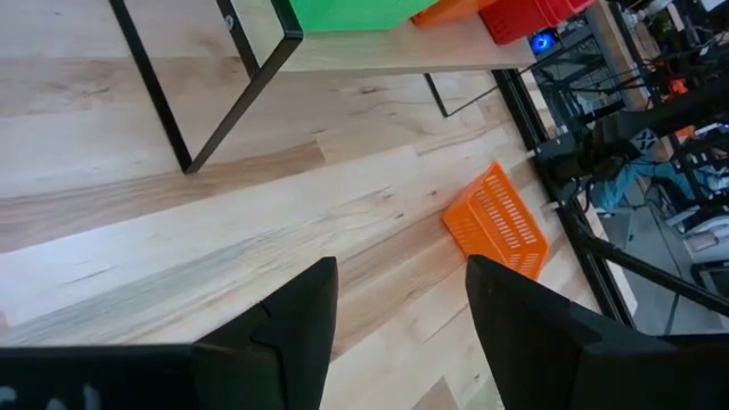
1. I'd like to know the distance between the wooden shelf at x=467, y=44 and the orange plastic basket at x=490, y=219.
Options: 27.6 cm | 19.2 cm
27.6 cm
